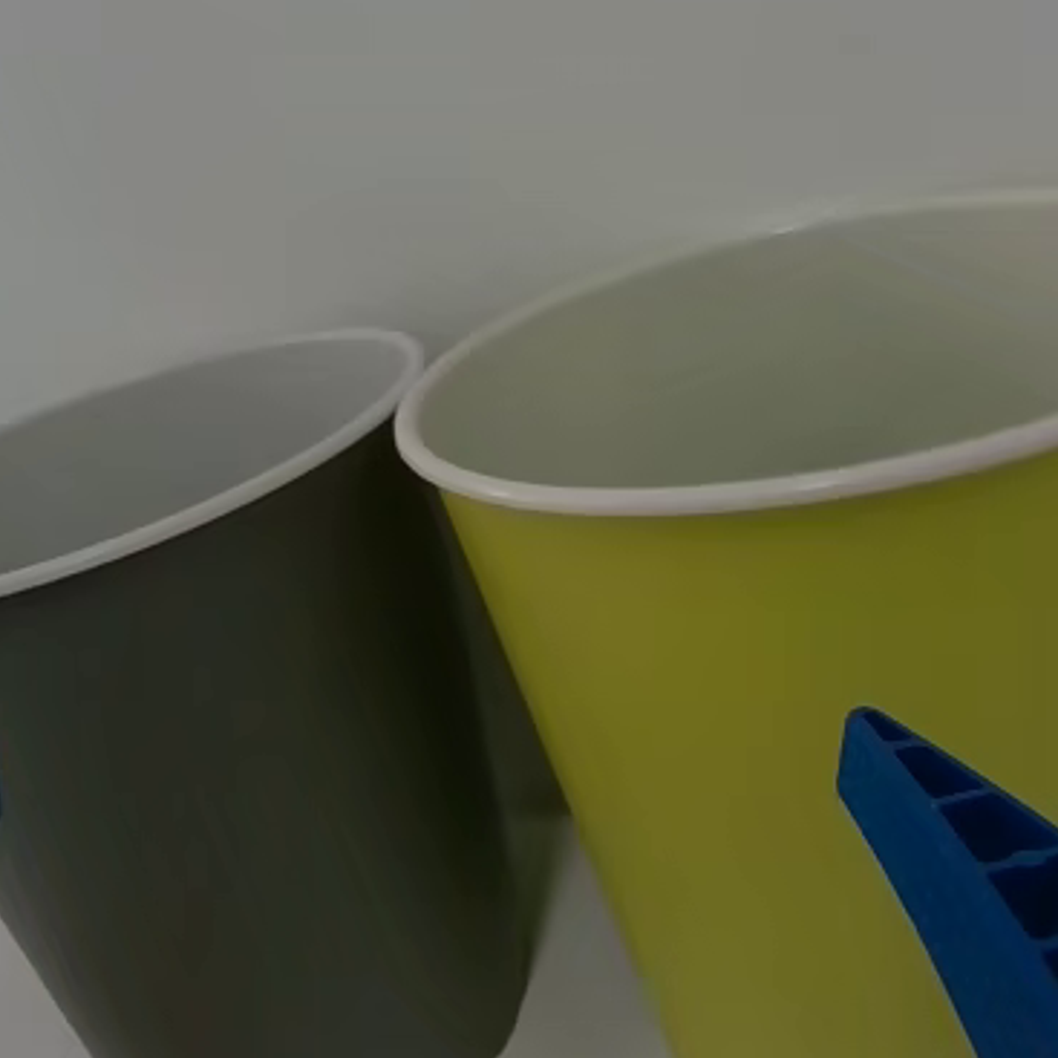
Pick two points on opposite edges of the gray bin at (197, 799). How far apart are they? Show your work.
True size ~ 28.4 cm
Opposite edges: (56, 408), (494, 1057)
Apparent size = sqrt((494 - 56)**2 + (1057 - 408)**2) = 783 px
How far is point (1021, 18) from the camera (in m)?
0.328
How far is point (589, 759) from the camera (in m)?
0.269
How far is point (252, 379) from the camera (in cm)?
43.8
